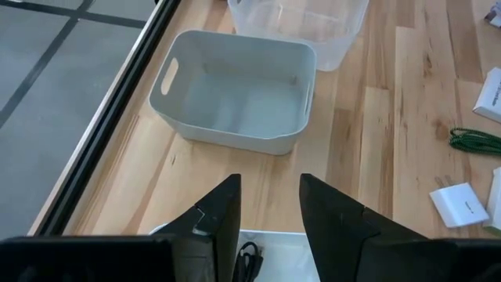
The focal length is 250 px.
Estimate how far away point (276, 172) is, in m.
0.34
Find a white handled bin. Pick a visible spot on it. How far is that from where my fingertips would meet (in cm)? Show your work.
Where the fingertips would meet: pixel (276, 187), depth: about 11.0 cm
White handled bin: pixel (233, 103), depth: about 38.8 cm
Forward = object depth - fingertip depth = 38.8 - 11.0 = 27.8 cm
Right of the fingertips: about -3.9 cm
Down from the fingertips: about -8.0 cm
Straight-line distance = sqrt(forward^2 + right^2 + down^2) = sqrt(27.8^2 + (-3.9)^2 + (-8.0)^2) = 29.2 cm
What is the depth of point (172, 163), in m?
0.36
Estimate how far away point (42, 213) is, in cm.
32.0
